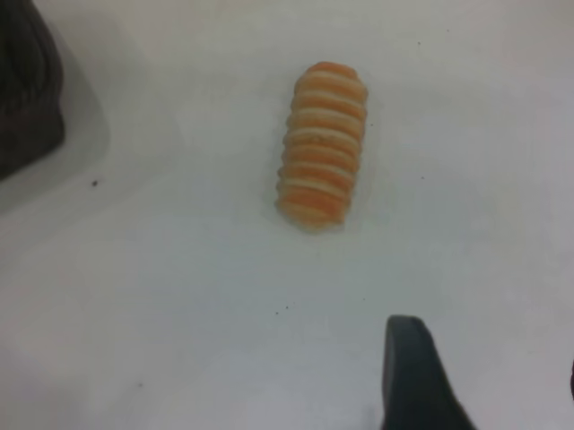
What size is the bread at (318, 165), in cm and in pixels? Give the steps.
Actual size ~ 14.3 cm
Edge pixels: (309, 230), (335, 63)
Size in pixels = sqrt((335 - 309)**2 + (230 - 63)**2) = 169 px
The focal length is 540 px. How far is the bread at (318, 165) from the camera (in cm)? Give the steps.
Depth = focal length * actual size / size in pixels = 540 * 14.3 / 169 = 45.7 cm
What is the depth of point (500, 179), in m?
0.451
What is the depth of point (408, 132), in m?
0.471
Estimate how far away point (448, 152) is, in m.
0.462
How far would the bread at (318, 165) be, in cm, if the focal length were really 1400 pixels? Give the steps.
Depth = focal length * actual size / size in pixels = 1400 * 14.3 / 169 = 118.5 cm
